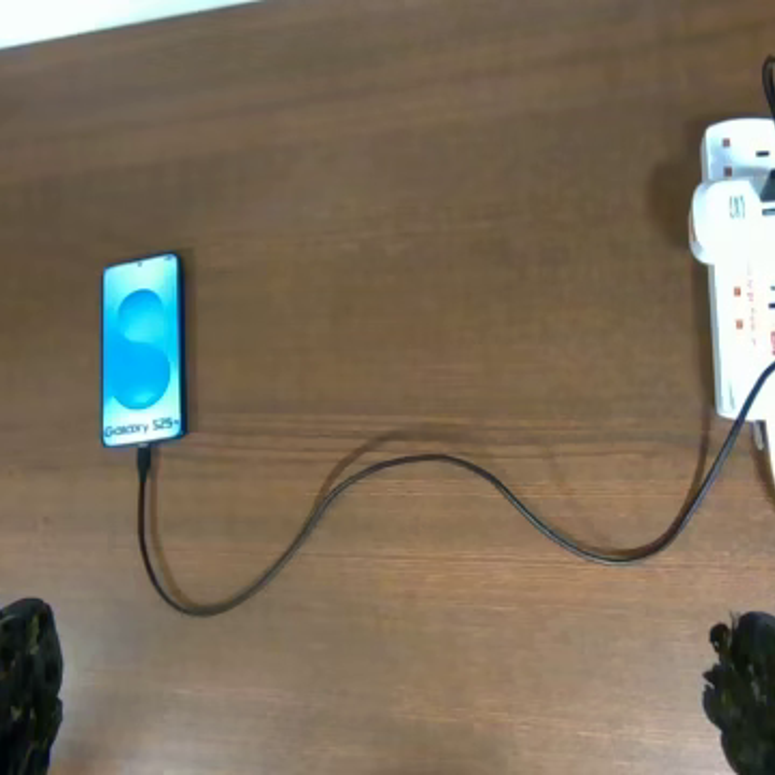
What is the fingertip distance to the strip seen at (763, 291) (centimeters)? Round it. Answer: 44 cm.
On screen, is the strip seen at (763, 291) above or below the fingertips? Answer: Above.
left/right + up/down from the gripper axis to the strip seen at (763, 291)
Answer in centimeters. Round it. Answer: Right by 24 cm, down by 6 cm.
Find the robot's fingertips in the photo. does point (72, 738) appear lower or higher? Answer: Lower.
